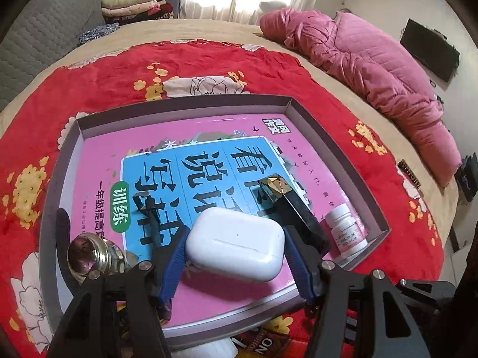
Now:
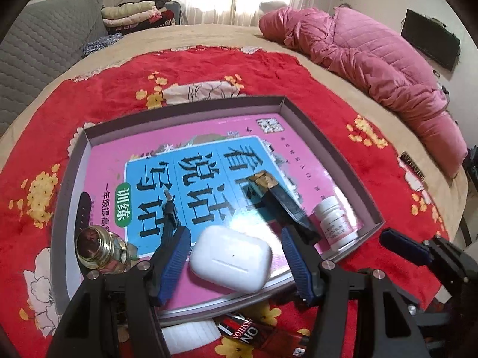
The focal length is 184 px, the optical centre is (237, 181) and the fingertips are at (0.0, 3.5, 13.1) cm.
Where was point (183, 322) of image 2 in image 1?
[191, 345]
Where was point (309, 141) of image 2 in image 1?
[317, 145]
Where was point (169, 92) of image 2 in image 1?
[171, 84]
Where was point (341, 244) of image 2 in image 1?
[353, 252]
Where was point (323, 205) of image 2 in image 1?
[335, 212]
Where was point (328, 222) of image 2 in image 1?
[340, 230]
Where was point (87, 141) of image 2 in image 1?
[79, 133]
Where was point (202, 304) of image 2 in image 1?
[211, 318]
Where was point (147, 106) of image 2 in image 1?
[146, 97]
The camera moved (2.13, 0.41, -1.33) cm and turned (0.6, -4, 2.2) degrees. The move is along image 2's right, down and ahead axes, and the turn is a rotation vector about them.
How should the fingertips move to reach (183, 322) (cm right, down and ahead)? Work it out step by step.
Match in image 1: (191, 345)
Lens distortion: too large to triangulate
Depth by eye ≈ 8.3 cm
Right of the camera ≈ -3.2 cm
Down from the camera ≈ 8.4 cm
Offset = (right, down, depth) − fingertips = (-3.2, 8.4, 8.3) − (0.0, 3.5, 13.1) = (-3.2, 4.9, -4.8) cm
If I closed now, would that point be between the fingertips? no
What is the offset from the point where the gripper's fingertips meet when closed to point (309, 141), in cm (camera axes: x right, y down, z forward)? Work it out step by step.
Match in image 1: (317, 145)
Lens distortion: small
Corrected for the turn = (317, 145) rotated by (-0.6, 4, -2.2) degrees = (331, 142)
Disparity in x = 331 − 309 = 22 px
Pixels from centre = 331 − 237 = 94 px
Depth = (focal length × move right − pixels from centre × move ahead) / disparity = (184 × 2.13 − 94 × (-1.33)) / 22 = (391.92 − (-125.02)) / 22 = 516.94 / 22 = 23.5 cm
Right of the camera ≈ 10.0 cm
Down from the camera ≈ -5.5 cm
Offset = (right, down, depth) − fingertips = (10.0, -5.5, 23.5) − (0.0, 3.5, 13.1) = (10.0, -9.0, 10.4) cm
If I closed now, would that point be between the fingertips? no
